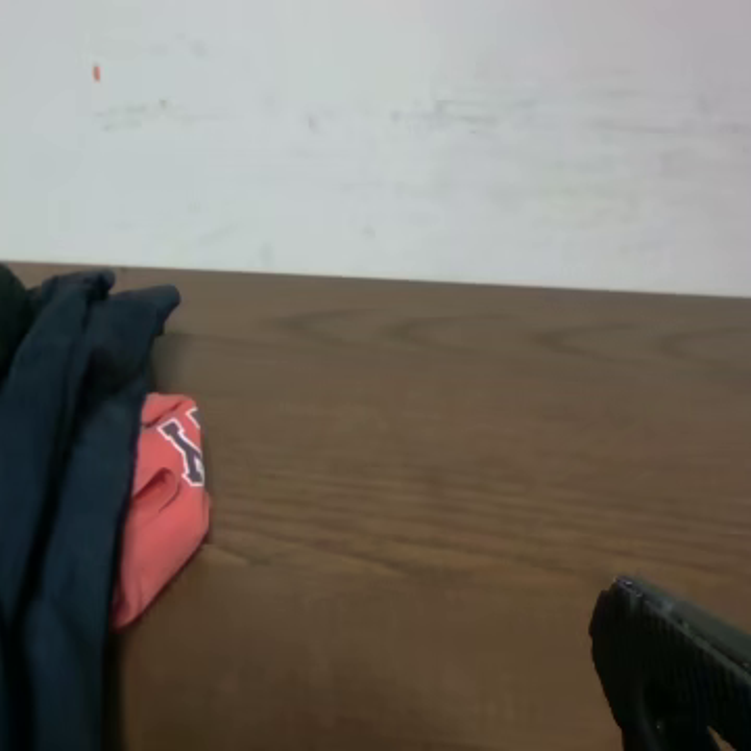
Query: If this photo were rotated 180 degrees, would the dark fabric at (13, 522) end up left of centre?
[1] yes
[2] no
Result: [2] no
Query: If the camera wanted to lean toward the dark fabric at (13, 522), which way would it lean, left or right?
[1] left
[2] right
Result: [1] left
